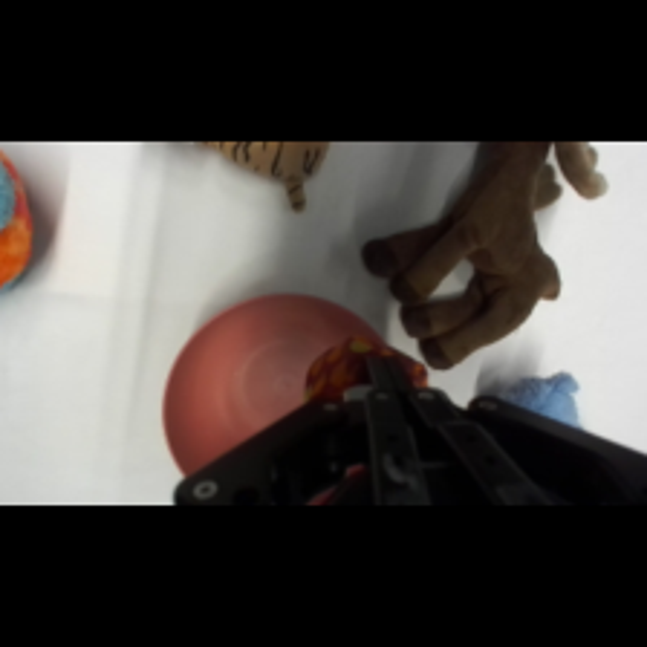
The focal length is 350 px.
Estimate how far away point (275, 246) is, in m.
0.294
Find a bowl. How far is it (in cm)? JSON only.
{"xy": [246, 391], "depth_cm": 30.9}
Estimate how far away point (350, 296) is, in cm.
30.7
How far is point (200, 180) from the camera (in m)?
0.280
